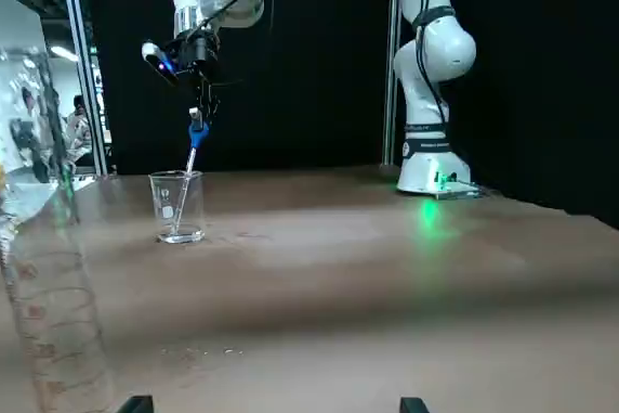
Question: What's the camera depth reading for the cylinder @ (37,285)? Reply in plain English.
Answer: It's 0.151 m away.

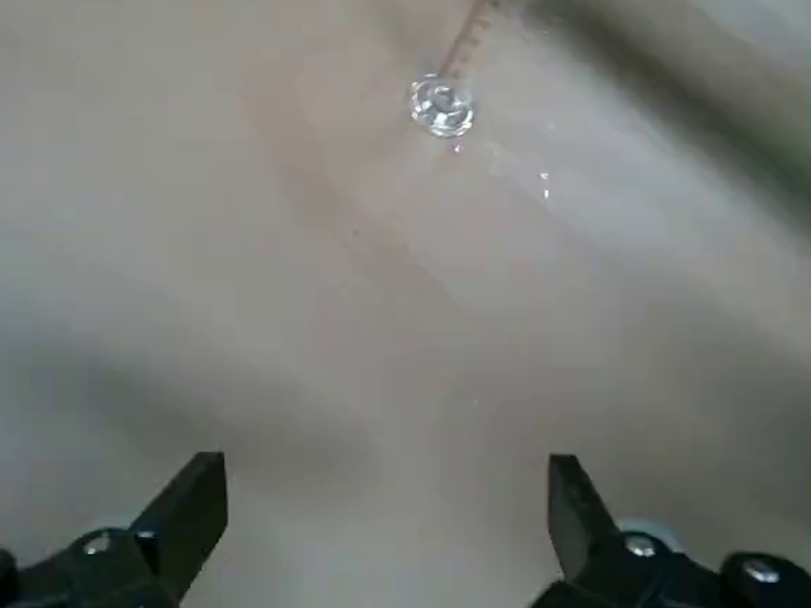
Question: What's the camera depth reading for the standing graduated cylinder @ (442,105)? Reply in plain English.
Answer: It's 0.463 m away.

